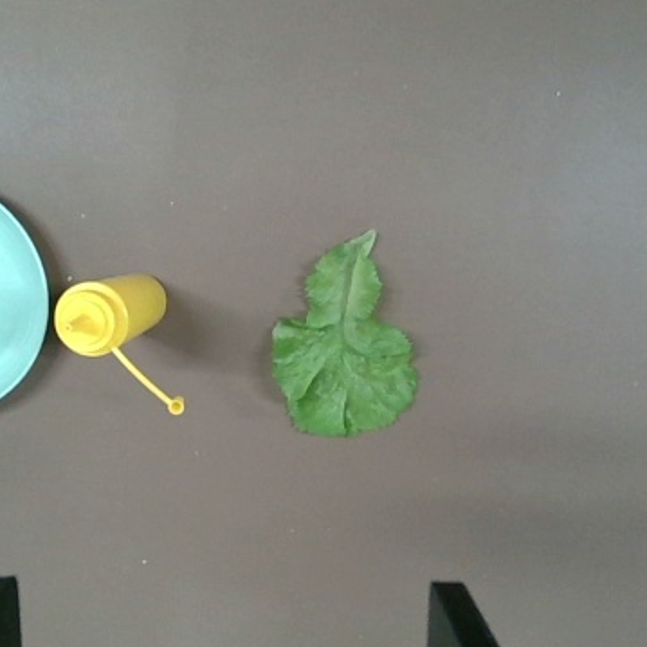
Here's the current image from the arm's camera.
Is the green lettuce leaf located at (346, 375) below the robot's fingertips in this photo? No.
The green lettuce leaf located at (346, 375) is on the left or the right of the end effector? I'm going with right.
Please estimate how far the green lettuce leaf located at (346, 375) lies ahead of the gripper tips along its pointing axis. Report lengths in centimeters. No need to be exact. The green lettuce leaf located at (346, 375): 41 centimeters.
